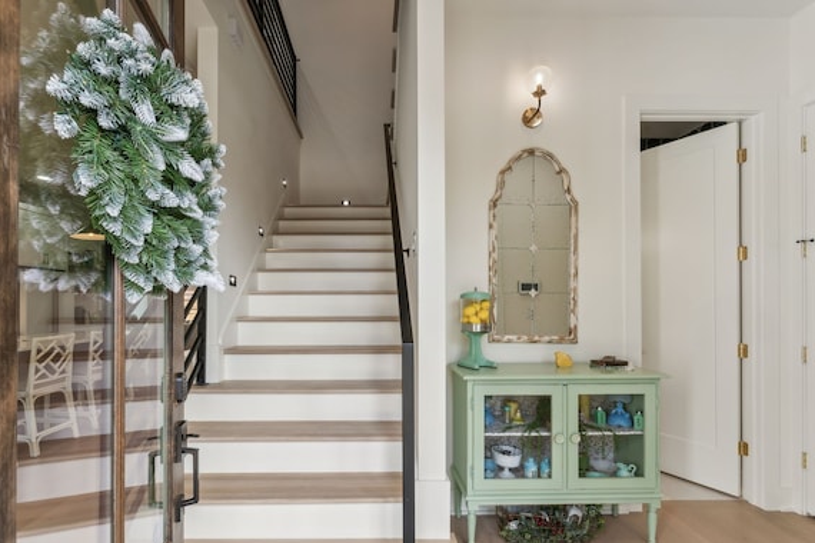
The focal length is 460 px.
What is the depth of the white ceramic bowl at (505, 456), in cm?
254.7
